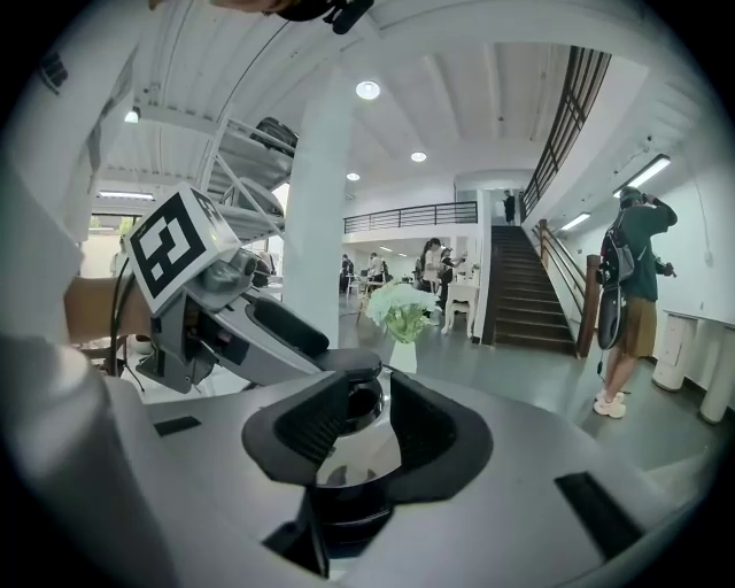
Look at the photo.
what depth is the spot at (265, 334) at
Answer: 0.12 m
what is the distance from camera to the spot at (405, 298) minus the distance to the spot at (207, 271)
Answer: 0.27 m
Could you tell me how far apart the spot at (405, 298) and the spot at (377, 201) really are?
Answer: 7.99 m
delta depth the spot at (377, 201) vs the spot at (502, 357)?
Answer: 5.67 m
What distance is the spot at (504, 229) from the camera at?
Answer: 4.65 m
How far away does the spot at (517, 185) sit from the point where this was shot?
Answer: 4.85 m
